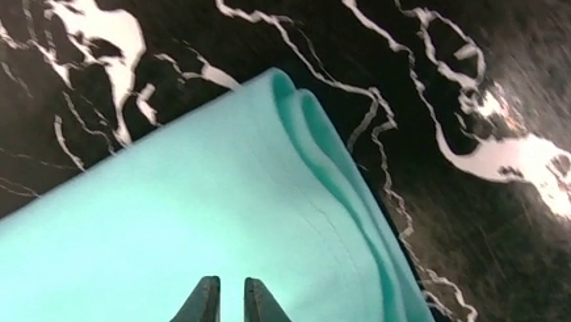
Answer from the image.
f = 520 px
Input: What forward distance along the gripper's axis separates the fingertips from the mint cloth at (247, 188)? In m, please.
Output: Looks like 0.047 m.
